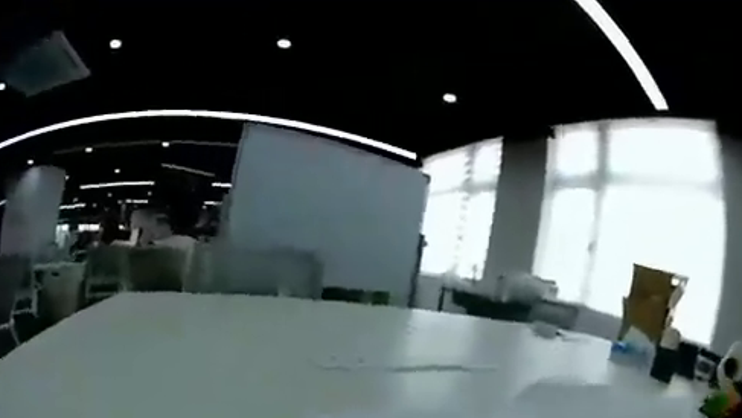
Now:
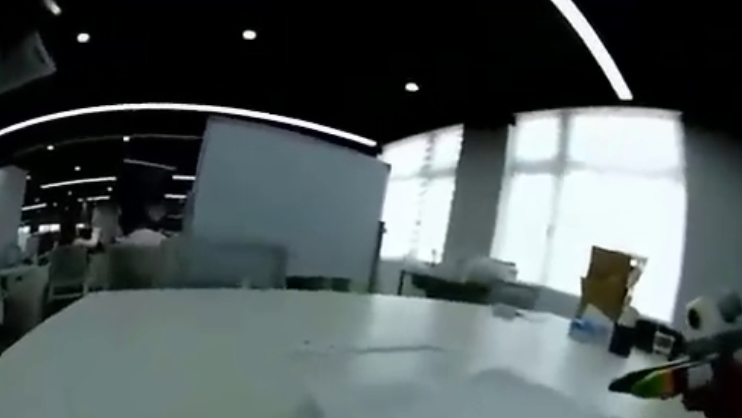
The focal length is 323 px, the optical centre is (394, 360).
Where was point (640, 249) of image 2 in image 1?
[681, 268]
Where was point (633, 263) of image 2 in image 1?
[674, 282]
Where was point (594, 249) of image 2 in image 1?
[636, 267]
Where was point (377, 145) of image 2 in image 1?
[417, 158]
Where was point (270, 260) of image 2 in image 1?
[306, 269]
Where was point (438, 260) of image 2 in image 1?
[478, 276]
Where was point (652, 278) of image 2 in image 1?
[693, 299]
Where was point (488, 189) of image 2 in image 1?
[529, 204]
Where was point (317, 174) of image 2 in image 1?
[356, 184]
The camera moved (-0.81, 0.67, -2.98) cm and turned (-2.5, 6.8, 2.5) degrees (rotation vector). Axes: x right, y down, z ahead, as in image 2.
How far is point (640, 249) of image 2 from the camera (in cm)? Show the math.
Same point in image 1: (681, 268)
Lens distortion: too large to triangulate
Depth by eye ≈ 176.9 cm
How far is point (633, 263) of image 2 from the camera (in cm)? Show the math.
Same point in image 1: (674, 282)
Lens distortion: too large to triangulate
Depth by eye ≈ 121.2 cm
